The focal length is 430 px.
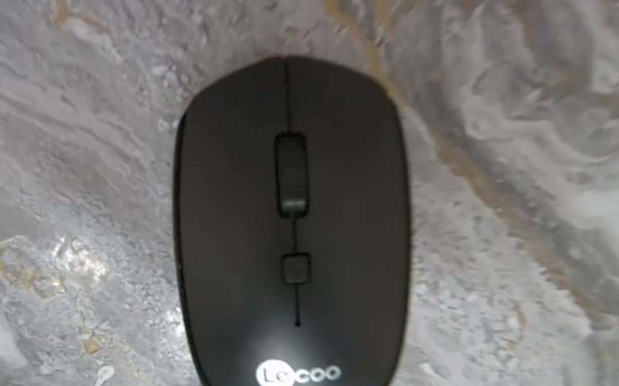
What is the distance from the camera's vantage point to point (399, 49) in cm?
11.4

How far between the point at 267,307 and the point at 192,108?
1.82 inches

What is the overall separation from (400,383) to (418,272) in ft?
0.126

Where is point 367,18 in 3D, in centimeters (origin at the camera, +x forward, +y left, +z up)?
(11.2, -1.3, 3.8)

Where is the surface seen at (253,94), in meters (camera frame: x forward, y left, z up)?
(0.098, 0.013, 0.020)

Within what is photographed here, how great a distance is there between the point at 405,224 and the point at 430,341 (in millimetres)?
52

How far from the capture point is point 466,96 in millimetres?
119

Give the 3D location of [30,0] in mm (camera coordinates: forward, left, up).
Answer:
(100, 66, 42)

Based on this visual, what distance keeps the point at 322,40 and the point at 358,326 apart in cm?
6.5

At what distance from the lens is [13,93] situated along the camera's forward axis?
0.343ft

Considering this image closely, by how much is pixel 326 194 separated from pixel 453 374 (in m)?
0.083

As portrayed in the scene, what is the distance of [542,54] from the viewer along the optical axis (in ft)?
0.390

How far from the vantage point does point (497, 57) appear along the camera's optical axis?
118 mm

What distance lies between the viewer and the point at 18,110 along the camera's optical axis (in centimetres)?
10.6

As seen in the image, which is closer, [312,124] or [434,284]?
[312,124]

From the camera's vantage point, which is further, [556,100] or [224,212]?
[556,100]

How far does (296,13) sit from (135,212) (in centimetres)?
6.4

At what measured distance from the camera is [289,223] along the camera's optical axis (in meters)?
0.097

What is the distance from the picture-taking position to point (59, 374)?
0.415 ft

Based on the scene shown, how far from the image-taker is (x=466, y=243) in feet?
0.427
